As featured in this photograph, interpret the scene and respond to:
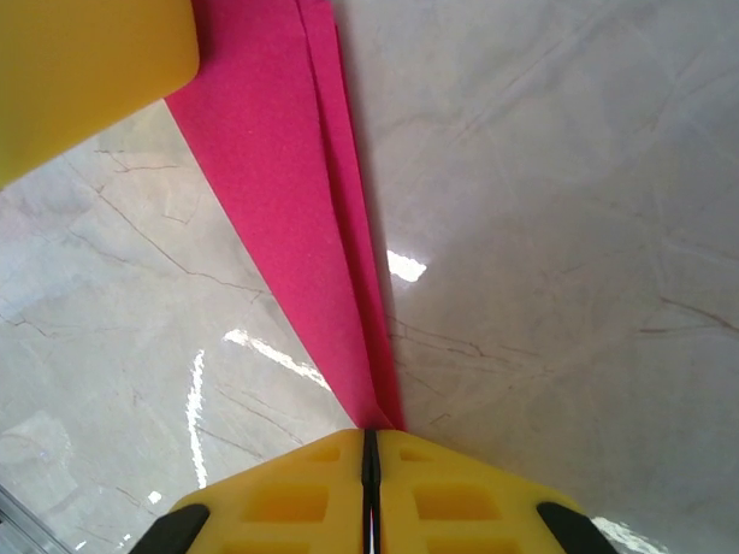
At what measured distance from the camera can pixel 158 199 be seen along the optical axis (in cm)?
10.0

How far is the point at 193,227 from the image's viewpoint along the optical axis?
0.322ft

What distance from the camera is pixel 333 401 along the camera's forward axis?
3.83 inches

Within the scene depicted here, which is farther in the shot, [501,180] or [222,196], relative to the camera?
[222,196]

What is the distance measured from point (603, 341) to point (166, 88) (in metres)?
0.072

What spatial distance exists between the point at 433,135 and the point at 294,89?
2.3cm

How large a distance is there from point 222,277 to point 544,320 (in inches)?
2.55

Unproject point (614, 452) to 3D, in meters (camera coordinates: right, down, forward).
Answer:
(0.037, 0.026, 0.071)

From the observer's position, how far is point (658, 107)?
0.052 meters

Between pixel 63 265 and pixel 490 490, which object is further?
pixel 63 265

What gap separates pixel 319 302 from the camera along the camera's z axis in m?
0.086

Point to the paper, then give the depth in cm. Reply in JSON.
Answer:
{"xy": [284, 164], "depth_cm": 7.7}

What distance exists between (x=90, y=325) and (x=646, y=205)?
0.143m

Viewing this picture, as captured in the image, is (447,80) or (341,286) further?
(341,286)

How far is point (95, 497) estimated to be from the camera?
195mm

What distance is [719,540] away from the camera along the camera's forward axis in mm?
68

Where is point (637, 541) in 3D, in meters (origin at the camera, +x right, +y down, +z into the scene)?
(0.042, 0.042, 0.075)

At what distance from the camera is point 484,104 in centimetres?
6.1
